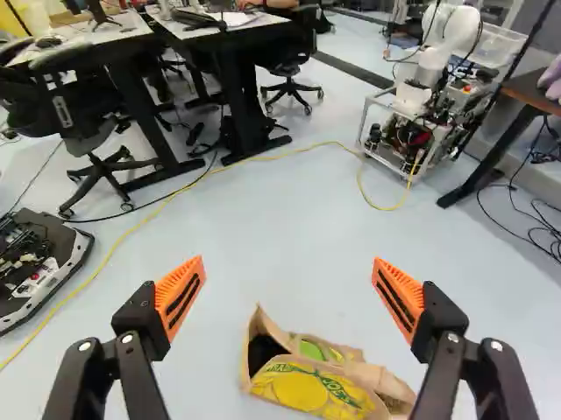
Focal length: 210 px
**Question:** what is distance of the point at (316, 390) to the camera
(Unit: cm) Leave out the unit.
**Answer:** 61.2

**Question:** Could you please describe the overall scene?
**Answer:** The scene appears to be a workspace or laboratory with a pale floor, viewed from above a gripper with orange and black fingers. Dark desks and wheeled office chairs stand at the upper left, while a white robotic arm on a frame stands at the upper right. A yellow cable runs across the floor, and an open brown package with yellow and green printing lies in the foreground.

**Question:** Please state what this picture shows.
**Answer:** The picture shows a gripper with two orange-tipped fingers above a pale floor, with a crumpled brown and yellow package in front of it and desks, chairs and robotic equipment beyond.

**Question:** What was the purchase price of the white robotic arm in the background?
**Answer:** The price of the robotic arm cannot be determined from the photo.

